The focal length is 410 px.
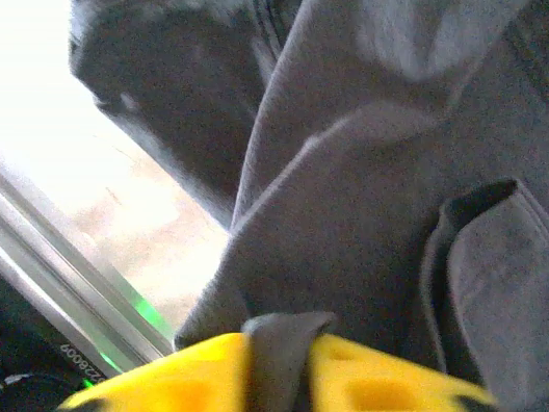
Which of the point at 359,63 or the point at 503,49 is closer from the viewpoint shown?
the point at 359,63

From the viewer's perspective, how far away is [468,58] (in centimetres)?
15.6

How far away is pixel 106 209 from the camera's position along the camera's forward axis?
20.1cm

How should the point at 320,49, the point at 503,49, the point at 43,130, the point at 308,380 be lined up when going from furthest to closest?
the point at 43,130 → the point at 503,49 → the point at 320,49 → the point at 308,380

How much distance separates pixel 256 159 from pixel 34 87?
0.127 meters

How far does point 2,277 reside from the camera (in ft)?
0.690

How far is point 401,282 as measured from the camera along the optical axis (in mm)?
152

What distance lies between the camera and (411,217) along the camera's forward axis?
0.154 metres

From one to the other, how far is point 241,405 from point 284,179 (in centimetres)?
6.9

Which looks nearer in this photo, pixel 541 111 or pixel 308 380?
pixel 308 380

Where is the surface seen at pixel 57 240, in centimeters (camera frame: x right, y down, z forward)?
(-10.9, 1.8, 20.5)

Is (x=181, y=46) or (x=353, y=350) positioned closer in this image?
(x=353, y=350)

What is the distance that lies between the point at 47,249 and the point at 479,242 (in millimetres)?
202

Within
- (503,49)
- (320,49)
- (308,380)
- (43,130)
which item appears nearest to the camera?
(308,380)

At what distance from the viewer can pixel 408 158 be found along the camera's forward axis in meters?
0.156

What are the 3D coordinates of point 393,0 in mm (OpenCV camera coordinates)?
(42, -73, 144)

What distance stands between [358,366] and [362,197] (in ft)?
0.265

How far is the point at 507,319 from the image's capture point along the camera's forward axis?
161 mm

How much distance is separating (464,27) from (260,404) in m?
0.150

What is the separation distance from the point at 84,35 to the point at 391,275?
0.496 ft

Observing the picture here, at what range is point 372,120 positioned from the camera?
0.475 ft

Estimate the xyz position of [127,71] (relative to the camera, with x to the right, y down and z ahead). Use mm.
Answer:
(-61, -56, 168)

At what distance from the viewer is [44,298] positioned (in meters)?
0.212
